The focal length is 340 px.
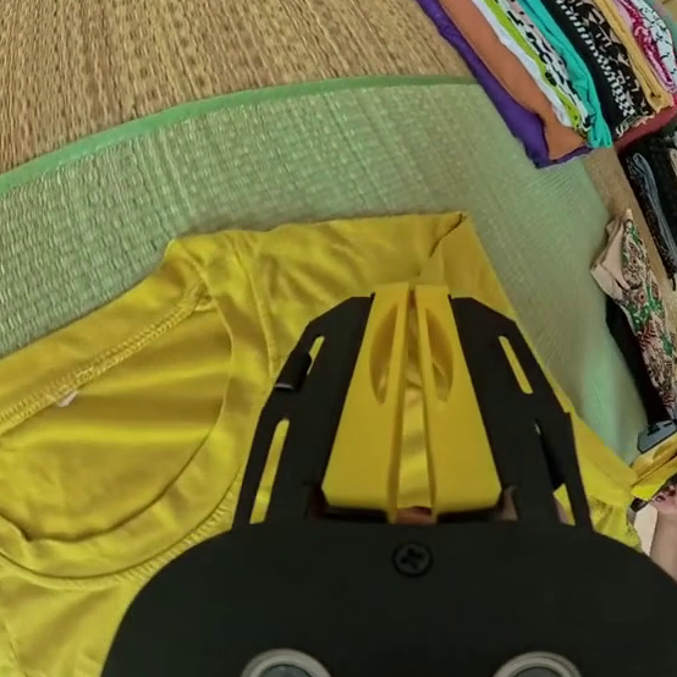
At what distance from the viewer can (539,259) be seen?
1.505ft

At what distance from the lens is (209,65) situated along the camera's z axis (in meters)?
0.272

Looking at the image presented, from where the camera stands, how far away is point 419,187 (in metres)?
0.369

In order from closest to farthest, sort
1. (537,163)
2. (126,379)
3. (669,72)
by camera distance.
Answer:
1. (126,379)
2. (669,72)
3. (537,163)

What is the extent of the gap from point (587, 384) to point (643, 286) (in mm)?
280

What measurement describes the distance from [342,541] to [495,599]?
2.7 cm

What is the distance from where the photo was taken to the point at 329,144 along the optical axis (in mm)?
323

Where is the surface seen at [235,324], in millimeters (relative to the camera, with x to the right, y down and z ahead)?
(-77, -9, 253)

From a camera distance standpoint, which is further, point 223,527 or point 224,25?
point 224,25

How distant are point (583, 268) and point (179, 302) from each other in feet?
2.145

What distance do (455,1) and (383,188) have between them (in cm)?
47.9

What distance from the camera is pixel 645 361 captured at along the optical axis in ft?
1.686

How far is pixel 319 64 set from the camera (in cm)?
33.1

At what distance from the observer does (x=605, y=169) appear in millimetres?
751

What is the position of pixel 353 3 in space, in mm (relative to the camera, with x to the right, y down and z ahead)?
(-8, -506, 370)

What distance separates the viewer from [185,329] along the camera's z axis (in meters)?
0.242

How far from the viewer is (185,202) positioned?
0.258m

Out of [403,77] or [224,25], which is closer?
[224,25]

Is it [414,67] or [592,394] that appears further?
[592,394]

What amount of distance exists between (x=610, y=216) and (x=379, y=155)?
0.745 meters

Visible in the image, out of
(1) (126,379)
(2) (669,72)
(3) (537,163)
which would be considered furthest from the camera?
(3) (537,163)

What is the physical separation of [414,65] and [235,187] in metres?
0.367

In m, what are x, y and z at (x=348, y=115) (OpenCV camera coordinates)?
(0.002, -0.249, 0.339)
